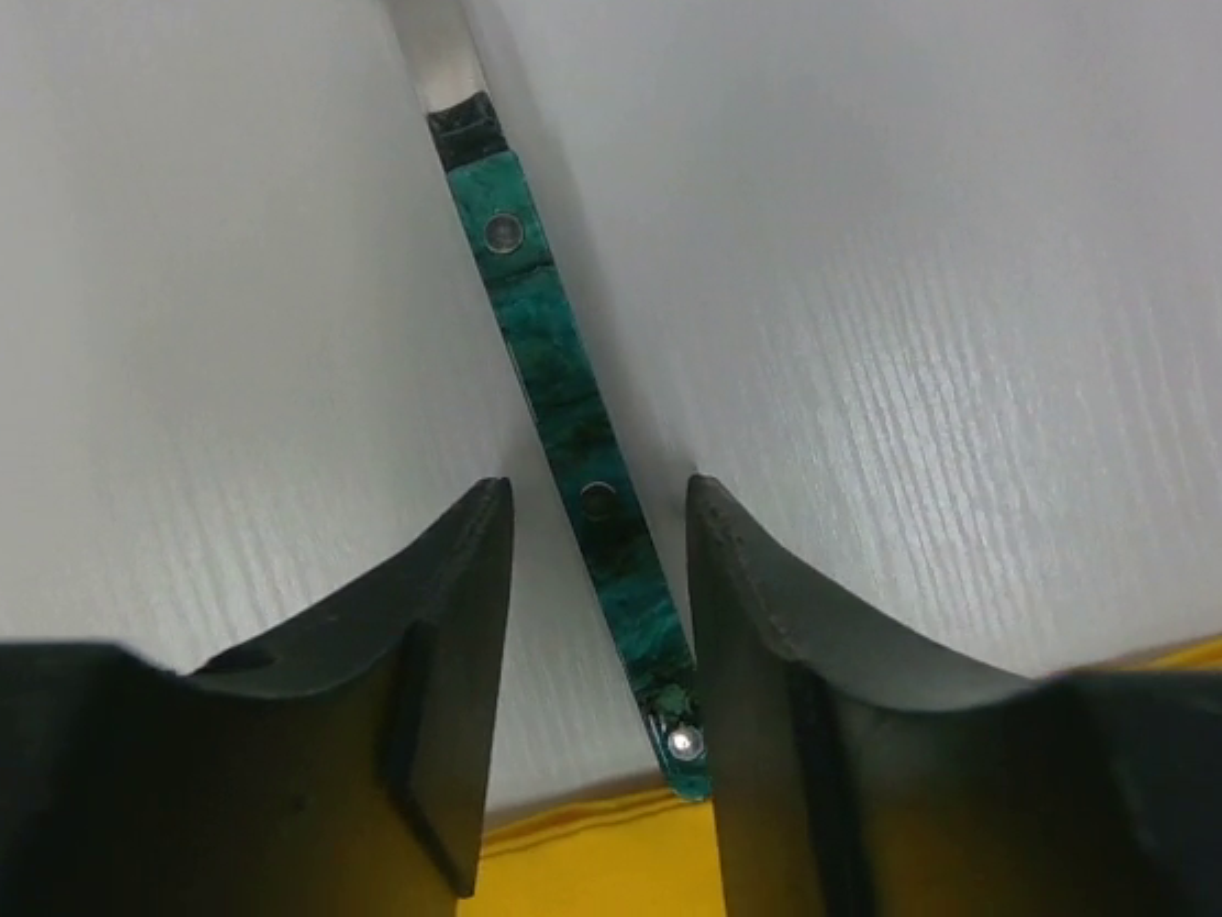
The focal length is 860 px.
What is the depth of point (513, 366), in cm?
14.3
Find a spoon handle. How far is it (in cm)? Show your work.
Location: (489, 190)
Endpoints: (459, 104), (703, 795)
Apparent size = √((703 - 459)² + (795 - 104)²) = 733 px
Actual size ≈ 12.3 cm
Distance = focal length × actual size / apparent size = 860 × 12.3 / 733 = 14.4 cm
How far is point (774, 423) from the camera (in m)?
0.143
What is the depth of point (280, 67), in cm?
14.0
